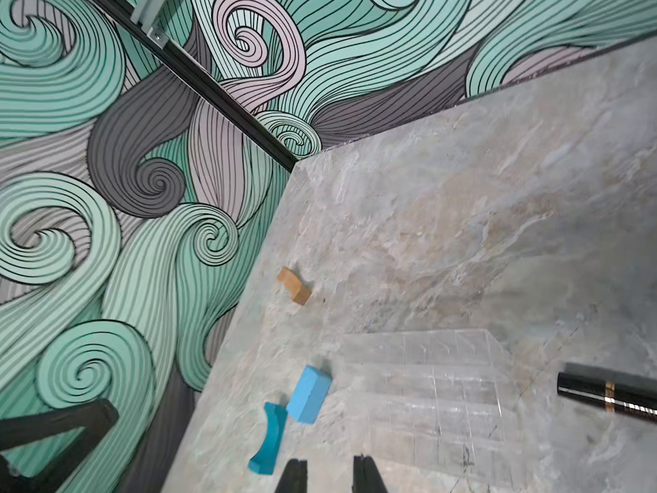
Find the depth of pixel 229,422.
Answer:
50cm
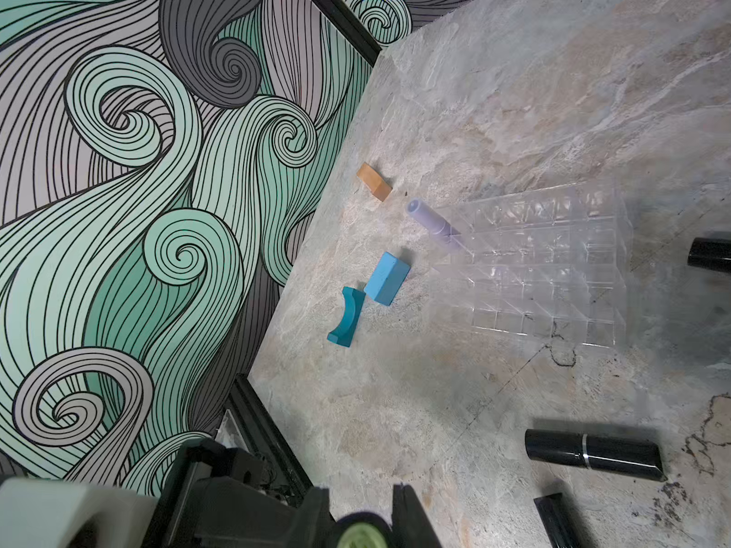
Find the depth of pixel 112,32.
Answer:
42cm
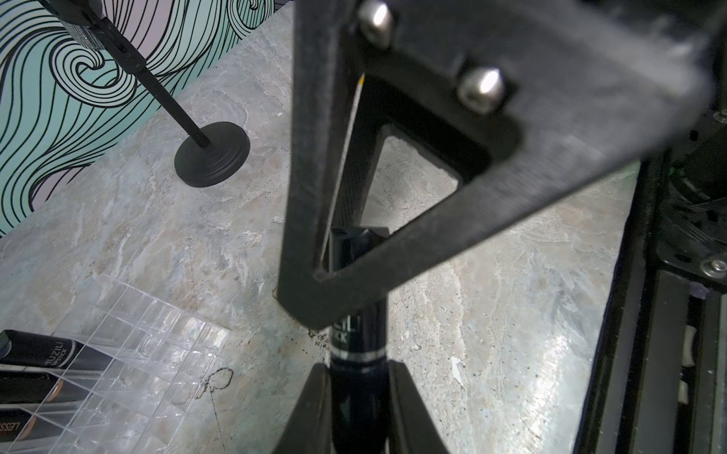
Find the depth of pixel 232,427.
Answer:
22cm
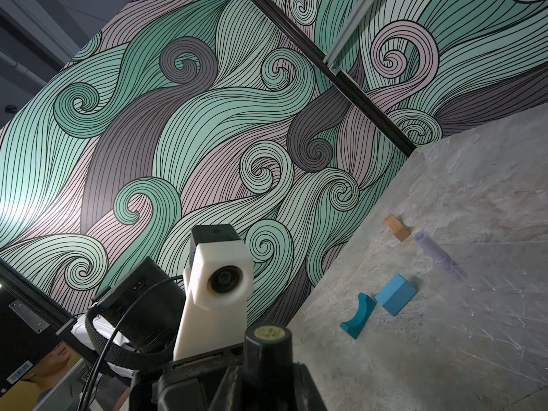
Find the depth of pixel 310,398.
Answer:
7cm
